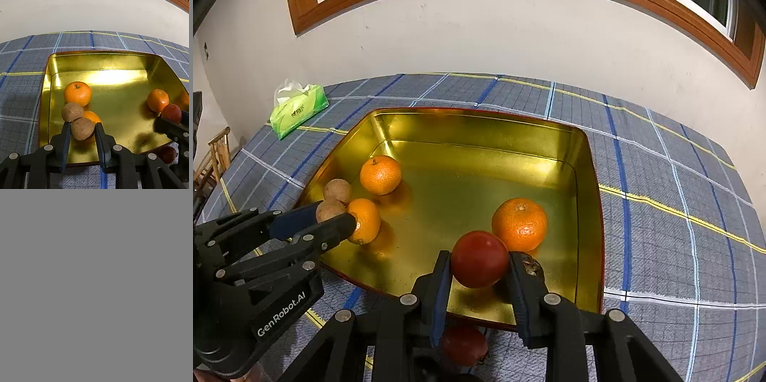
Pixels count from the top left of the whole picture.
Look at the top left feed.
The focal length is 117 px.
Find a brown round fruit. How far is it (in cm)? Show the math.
Location: (82, 128)
Edge pixels: (79, 140), (84, 117)
Apparent size = sqrt((84 - 79)**2 + (140 - 117)**2) = 24 px
Actual size ~ 2.4 cm
Depth = focal length * actual size / apparent size = 117 * 2.4 / 24 = 11.7 cm
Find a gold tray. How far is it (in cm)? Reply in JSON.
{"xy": [100, 62], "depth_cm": 22.2}
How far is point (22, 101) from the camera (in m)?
0.19
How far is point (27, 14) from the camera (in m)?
0.40
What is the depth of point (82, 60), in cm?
21.4
